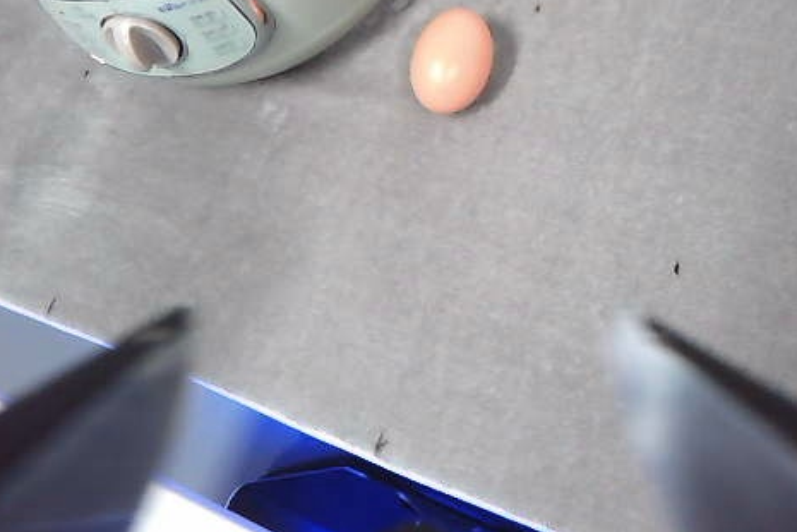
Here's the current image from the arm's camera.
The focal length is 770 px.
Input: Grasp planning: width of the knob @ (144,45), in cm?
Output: 3.6 centimeters.
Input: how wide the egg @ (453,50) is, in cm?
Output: 4.2 centimeters.
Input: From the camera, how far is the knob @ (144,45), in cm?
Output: 38.5 centimeters.
